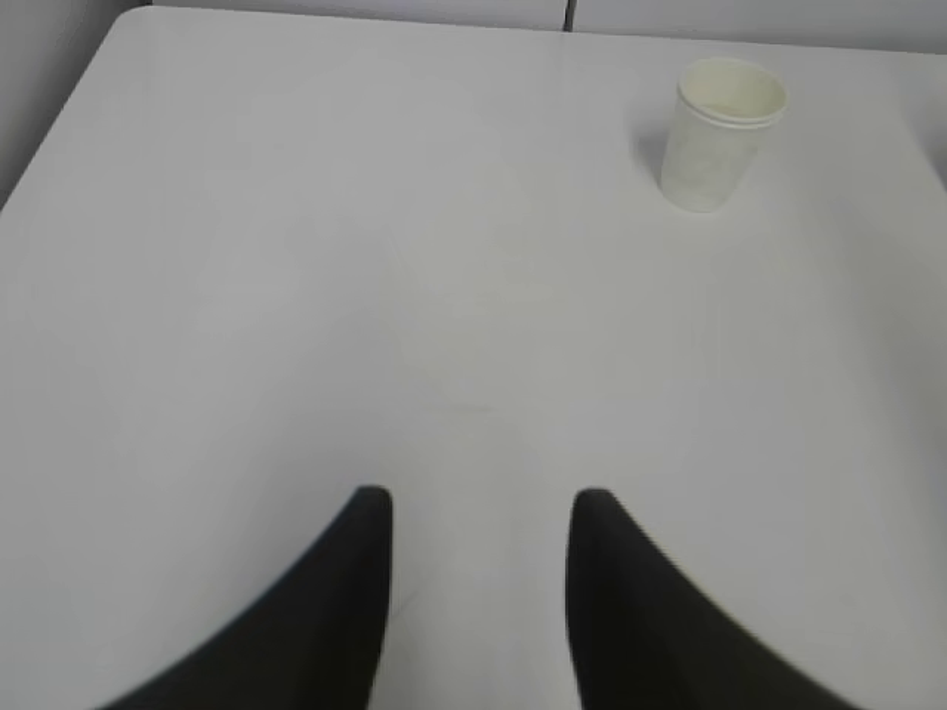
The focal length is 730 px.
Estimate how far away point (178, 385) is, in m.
0.402
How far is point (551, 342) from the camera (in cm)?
43.8
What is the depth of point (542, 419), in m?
0.402
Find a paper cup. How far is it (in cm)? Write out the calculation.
Location: (731, 99)
Edge pixels: (675, 110), (753, 156)
Size in the image = √((753 − 675)² + (156 − 110)²) = 91 px
Real size ≈ 6.1 cm
Depth = focal length × real size / size in the image = 730 × 6.1 / 91 = 48.9 cm
